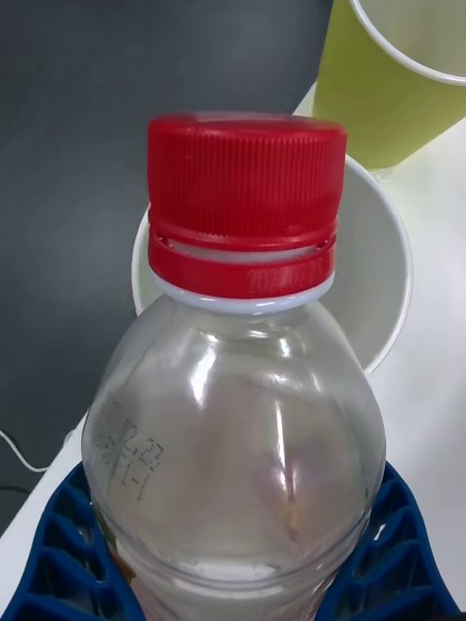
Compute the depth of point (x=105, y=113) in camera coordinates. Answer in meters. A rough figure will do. 1.25
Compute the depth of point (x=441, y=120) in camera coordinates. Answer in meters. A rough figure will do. 0.37
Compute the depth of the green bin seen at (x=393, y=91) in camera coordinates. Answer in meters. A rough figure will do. 0.33
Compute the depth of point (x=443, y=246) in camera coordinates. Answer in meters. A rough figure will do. 0.52
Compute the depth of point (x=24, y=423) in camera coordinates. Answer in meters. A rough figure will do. 1.18
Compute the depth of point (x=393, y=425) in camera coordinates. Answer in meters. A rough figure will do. 0.51
